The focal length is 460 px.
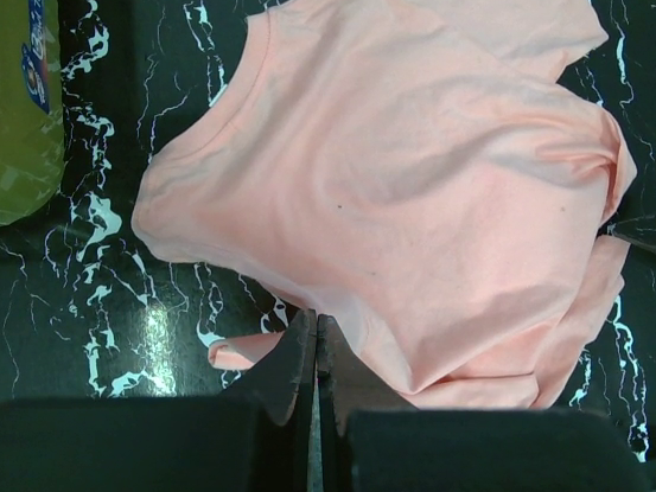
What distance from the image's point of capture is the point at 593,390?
1.484ft

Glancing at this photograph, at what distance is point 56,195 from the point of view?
38.0cm

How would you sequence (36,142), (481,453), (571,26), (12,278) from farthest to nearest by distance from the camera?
(571,26)
(12,278)
(36,142)
(481,453)

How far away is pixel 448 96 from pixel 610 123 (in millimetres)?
157

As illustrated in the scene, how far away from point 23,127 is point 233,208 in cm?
16.6

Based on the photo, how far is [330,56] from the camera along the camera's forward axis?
427 millimetres

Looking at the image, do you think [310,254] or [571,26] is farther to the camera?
[571,26]

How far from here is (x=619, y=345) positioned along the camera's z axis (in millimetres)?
460

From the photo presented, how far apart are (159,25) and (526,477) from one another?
1.494 ft

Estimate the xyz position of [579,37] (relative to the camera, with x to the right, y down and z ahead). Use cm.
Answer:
(25.5, -21.2, 47.4)

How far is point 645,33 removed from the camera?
48.9 centimetres

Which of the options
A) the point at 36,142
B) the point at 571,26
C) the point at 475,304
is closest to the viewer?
the point at 36,142

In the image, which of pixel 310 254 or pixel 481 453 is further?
pixel 310 254

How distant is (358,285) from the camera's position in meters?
0.418

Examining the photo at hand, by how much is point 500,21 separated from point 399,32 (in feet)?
0.346

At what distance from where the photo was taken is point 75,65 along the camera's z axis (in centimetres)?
39.0

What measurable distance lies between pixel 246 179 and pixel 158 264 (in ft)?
0.344

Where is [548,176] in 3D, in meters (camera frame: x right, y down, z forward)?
(0.216, -0.068, 0.455)

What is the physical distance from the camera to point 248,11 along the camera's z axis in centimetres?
41.8

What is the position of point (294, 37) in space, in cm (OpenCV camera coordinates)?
(-3.0, -18.7, 42.1)

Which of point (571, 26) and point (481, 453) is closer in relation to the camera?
point (481, 453)

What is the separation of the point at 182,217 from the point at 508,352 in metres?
0.318

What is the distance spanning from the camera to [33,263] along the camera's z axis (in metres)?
0.373
